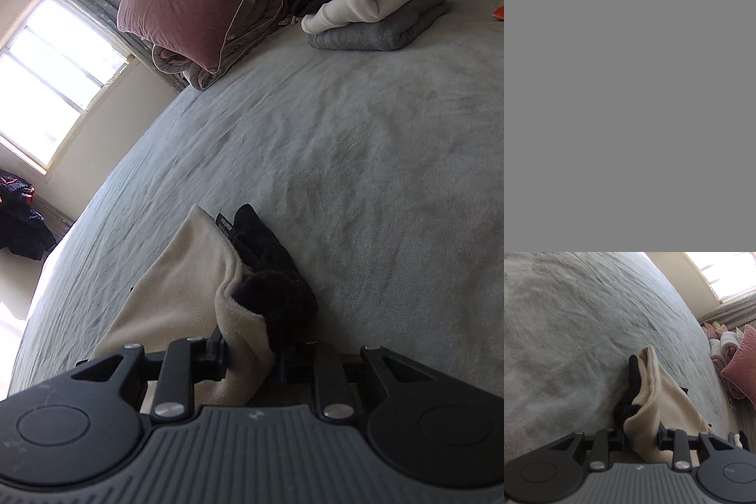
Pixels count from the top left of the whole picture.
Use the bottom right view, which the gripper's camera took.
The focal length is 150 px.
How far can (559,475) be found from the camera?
47mm

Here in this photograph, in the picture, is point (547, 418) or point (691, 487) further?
point (547, 418)

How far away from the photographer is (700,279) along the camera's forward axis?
180.8 centimetres

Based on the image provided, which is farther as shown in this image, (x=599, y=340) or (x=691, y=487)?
(x=599, y=340)

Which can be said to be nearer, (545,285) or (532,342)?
(532,342)

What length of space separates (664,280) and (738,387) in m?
1.027

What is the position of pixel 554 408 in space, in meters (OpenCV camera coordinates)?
(-0.061, 0.023, 0.104)

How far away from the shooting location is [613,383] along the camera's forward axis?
0.166m

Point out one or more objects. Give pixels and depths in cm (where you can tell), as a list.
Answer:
- bed [563, 329]: 14.1 cm
- cream-and-black garment [660, 395]

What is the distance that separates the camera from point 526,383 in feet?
0.306

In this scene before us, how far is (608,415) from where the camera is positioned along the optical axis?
0.468 feet

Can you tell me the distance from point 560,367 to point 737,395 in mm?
1320

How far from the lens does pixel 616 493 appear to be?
1.64 inches

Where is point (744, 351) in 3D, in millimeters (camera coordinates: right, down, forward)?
(821, -216, 803)

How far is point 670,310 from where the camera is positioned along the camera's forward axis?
56.3cm

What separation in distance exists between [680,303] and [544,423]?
3.727 feet

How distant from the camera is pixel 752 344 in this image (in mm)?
795

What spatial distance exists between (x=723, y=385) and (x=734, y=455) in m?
1.184
